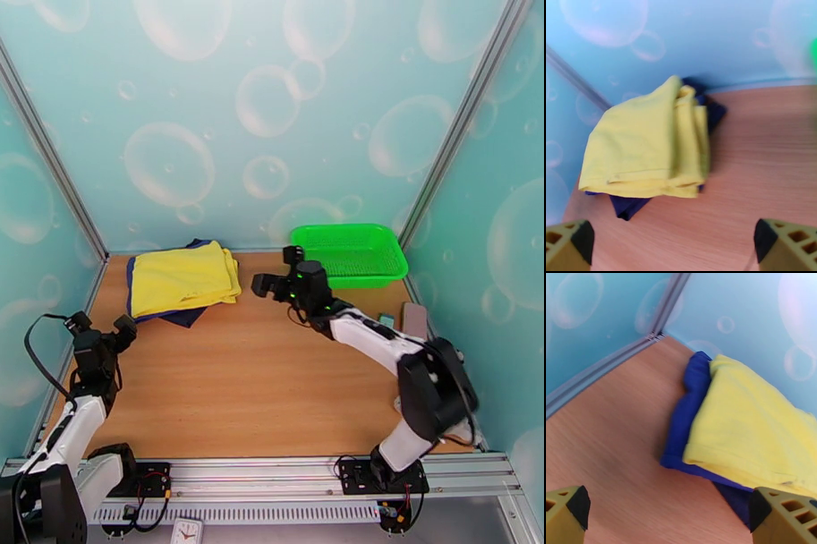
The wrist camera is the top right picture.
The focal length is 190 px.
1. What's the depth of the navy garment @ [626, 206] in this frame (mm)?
366 mm
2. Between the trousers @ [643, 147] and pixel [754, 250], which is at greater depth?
The trousers @ [643, 147]
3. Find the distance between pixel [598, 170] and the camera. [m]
0.40 m
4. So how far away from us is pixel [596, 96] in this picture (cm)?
71 cm
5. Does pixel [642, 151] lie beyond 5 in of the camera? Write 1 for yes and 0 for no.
1
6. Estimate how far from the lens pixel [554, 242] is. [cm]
6 cm
